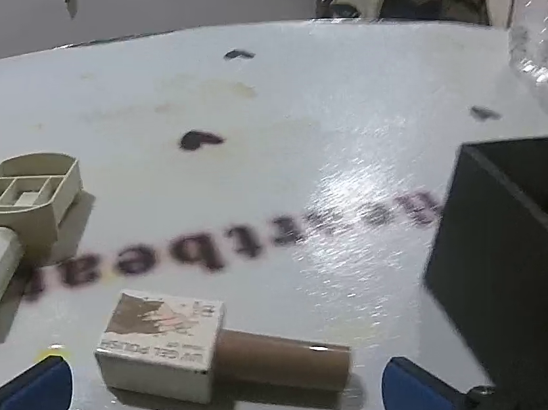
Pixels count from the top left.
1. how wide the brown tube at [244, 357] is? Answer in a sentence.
I'd put it at 1.6 centimeters.
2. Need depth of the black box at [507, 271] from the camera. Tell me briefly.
Maybe 14.7 centimeters.
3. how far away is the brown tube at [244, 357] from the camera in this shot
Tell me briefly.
About 15.8 centimeters from the camera.
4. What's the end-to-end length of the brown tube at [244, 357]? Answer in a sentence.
My estimate is 4.5 centimeters.
